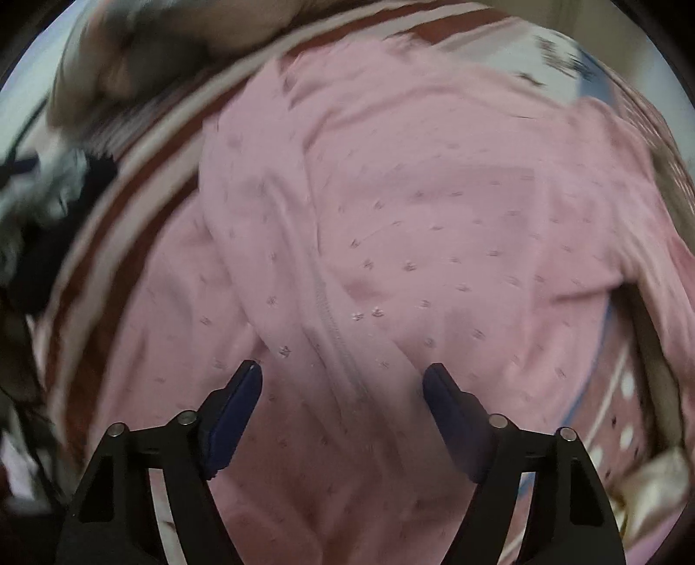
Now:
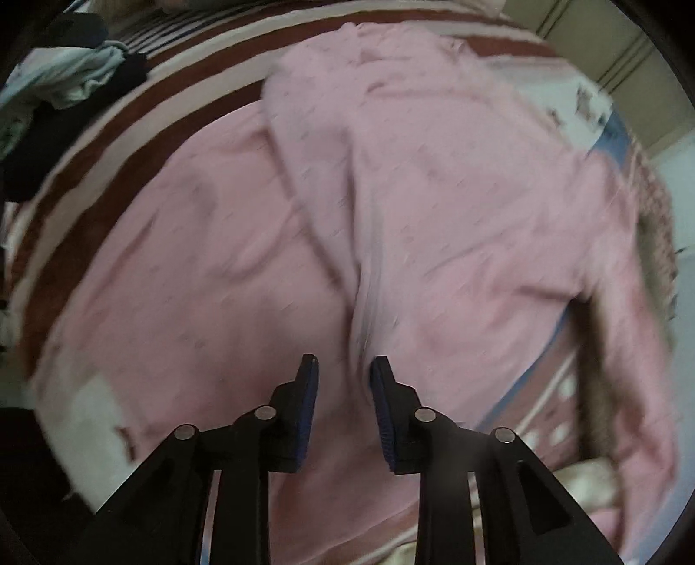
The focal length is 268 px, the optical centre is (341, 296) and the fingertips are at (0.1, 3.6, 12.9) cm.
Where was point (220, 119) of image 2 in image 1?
[181, 207]
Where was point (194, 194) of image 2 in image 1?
[173, 295]
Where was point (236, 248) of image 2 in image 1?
[221, 349]
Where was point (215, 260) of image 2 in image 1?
[205, 363]
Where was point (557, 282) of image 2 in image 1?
[594, 273]
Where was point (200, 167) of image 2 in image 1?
[172, 266]
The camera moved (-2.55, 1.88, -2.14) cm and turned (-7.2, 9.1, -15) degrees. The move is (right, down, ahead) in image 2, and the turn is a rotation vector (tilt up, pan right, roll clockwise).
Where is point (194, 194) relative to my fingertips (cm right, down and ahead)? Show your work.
Match in image 1: (173, 295)
Lens distortion: significant, but it mostly cancels in the depth
Corrected for the turn = (173, 295) rotated by (7.2, -9.1, 15) degrees = (115, 203)
Parallax in x = 115 - 194 = -79 px
Pixels from centre = 115 - 341 = -226 px
Depth = (focal length * move right - pixels from centre * move ahead) / parallax = (268 * (-2.55) - (-226) * (-2.14)) / (-79) = (-683.4 - 483.64) / (-79) = -1167.04 / (-79) = 14.8 cm
Right of the camera ~ -9.7 cm
Down from the camera ~ -6.7 cm
Offset = (right, down, depth) - fingertips = (-9.7, -6.7, 14.8) - (0.1, 3.6, 12.9) = (-9.8, -10.3, 1.9) cm
If I closed now, would that point be between the fingertips? no
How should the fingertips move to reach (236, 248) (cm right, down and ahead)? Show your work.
Match in image 1: (221, 349)
Lens distortion: small
Corrected for the turn = (221, 349) rotated by (7.2, -9.1, 15) degrees = (161, 277)
Parallax in x = 161 - 236 = -75 px
Pixels from centre = 161 - 341 = -180 px
Depth = (focal length * move right - pixels from centre * move ahead) / parallax = (268 * (-2.55) - (-180) * (-2.14)) / (-75) = (-683.4 - 385.2) / (-75) = -1068.6 / (-75) = 14.2 cm
Right of the camera ~ -6.0 cm
Down from the camera ~ -2.7 cm
Offset = (right, down, depth) - fingertips = (-6.0, -2.7, 14.2) - (0.1, 3.6, 12.9) = (-6.1, -6.3, 1.3) cm
If I closed now, would that point be between the fingertips? no
